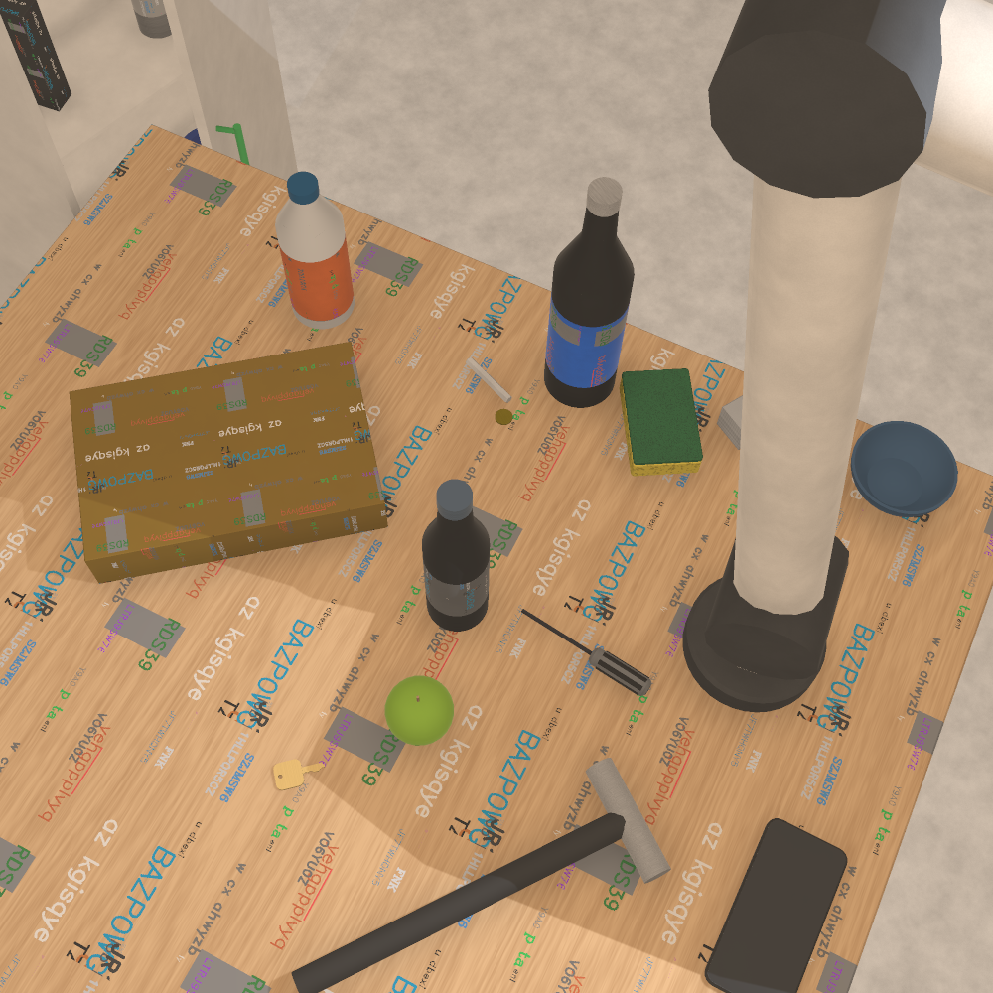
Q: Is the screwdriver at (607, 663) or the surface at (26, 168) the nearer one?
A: The screwdriver at (607, 663).
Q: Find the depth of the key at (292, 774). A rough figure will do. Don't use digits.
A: One hundred nineteen centimetres.
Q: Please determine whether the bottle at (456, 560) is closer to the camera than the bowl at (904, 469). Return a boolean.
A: True
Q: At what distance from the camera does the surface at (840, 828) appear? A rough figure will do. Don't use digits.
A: One hundred eighteen centimetres.
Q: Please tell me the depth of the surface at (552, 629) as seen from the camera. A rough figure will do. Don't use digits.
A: One hundred twenty-five centimetres.
